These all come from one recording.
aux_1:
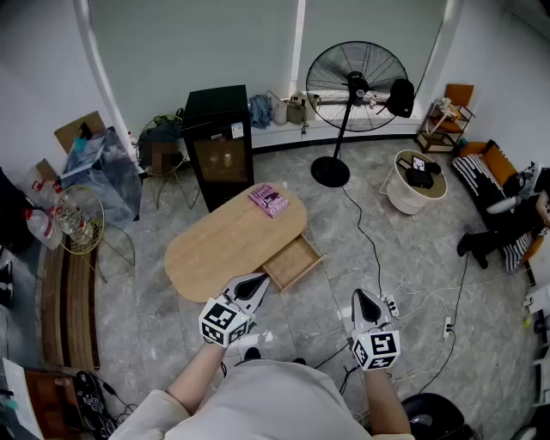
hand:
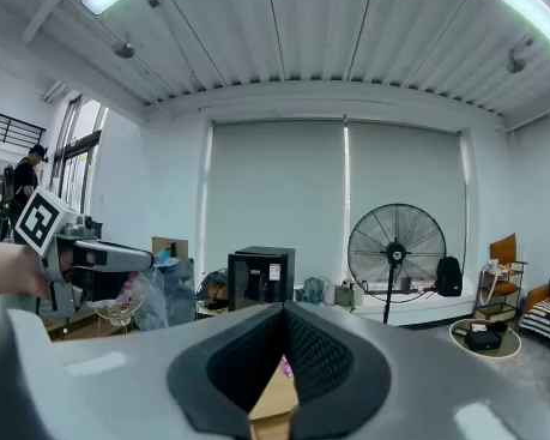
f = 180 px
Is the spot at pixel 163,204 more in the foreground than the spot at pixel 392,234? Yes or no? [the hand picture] No
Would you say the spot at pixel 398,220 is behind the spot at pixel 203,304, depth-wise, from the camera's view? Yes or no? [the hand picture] No
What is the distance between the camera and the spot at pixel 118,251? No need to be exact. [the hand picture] 0.2 m
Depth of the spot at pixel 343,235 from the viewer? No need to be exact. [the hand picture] 2.0 m
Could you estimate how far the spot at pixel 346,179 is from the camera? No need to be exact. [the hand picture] 1.9 m
